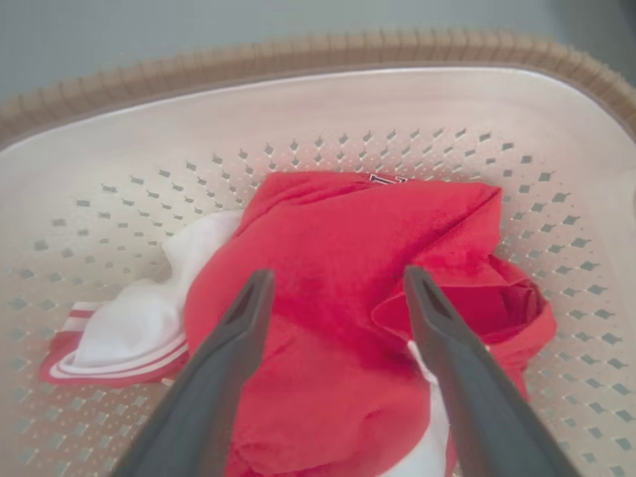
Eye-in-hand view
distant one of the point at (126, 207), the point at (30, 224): point at (126, 207)
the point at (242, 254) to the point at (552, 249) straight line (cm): 16
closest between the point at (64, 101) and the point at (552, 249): point at (64, 101)
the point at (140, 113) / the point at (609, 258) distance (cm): 22
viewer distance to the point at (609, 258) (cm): 13
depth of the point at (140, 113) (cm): 15
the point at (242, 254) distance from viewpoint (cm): 16
